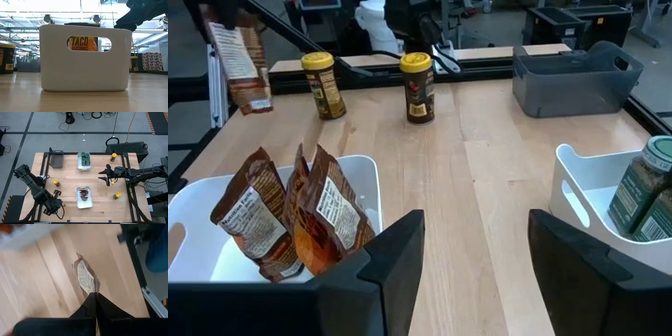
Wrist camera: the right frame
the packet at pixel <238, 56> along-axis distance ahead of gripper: 11 in
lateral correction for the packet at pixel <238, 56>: left
